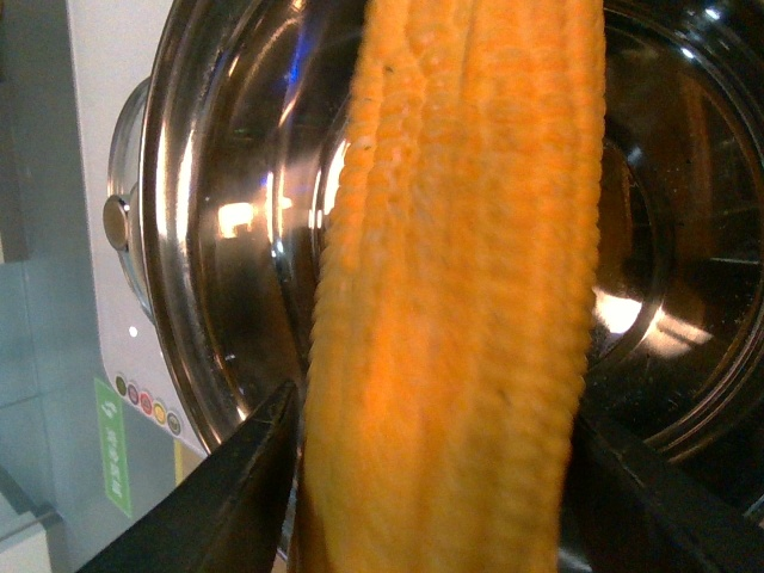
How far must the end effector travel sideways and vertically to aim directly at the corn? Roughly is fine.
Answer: Right by 4 millimeters and up by 39 millimeters
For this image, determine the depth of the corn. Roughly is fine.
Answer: 71 millimeters
